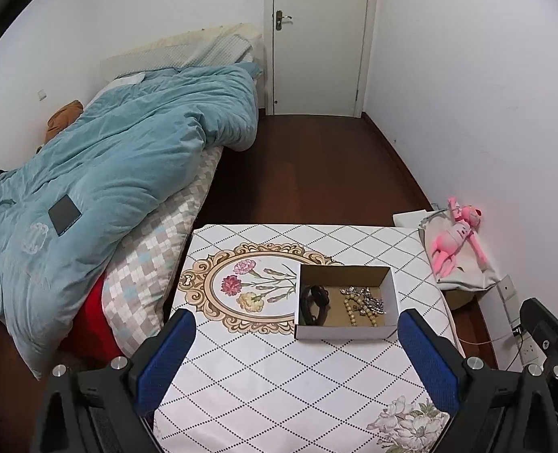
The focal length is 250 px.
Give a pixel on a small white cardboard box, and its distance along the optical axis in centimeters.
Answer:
(346,332), 36.6 centimeters

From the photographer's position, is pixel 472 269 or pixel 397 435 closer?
pixel 397 435

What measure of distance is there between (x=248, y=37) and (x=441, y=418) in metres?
2.301

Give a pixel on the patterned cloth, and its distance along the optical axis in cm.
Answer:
(277, 388), 34.3 cm

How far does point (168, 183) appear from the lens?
57.8 cm

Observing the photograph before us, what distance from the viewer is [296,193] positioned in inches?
54.16

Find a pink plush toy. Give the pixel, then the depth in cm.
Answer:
(457, 236), 78.8 cm

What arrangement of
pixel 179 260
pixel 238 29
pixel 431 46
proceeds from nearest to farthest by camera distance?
pixel 179 260 < pixel 431 46 < pixel 238 29

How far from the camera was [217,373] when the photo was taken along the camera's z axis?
1.177 ft

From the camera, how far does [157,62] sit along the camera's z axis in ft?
5.310

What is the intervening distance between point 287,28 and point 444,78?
1.382 m

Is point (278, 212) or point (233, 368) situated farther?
point (278, 212)

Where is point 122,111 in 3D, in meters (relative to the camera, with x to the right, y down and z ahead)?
(-0.745, -0.548, 0.903)

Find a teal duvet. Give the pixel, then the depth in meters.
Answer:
(91,182), 0.462 meters

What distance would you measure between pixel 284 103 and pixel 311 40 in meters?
0.672

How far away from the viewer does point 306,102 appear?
2113 millimetres

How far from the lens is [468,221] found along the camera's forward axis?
78.1 centimetres

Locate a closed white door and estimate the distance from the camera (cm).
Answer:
(317, 37), 163.4 cm

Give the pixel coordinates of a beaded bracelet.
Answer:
(351, 310)

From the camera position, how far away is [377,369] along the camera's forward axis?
35.4 centimetres

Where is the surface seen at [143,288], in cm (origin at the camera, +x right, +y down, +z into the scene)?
(-28.7, 12.6, 45.4)

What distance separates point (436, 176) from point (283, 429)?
4.259ft

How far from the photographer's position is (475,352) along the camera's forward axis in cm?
67.7
